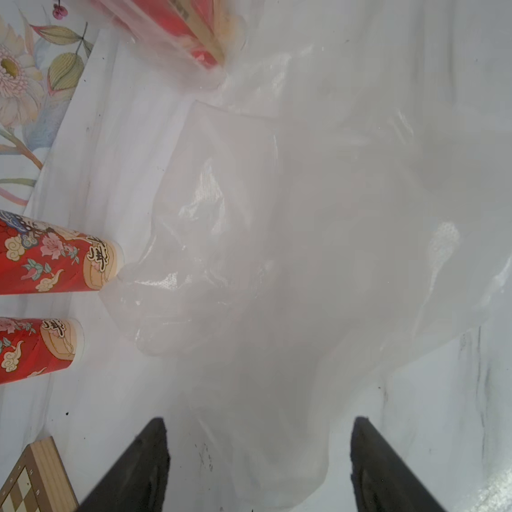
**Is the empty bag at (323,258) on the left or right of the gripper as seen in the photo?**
My answer: right.

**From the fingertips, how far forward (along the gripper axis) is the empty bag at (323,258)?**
It's 16.3 centimeters.

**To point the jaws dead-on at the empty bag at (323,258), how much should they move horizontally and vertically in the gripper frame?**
Go 5.3 centimeters to the right and 2.1 centimeters down.

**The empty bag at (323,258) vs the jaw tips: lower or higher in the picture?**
In the picture, the empty bag at (323,258) appears higher than the jaw tips.

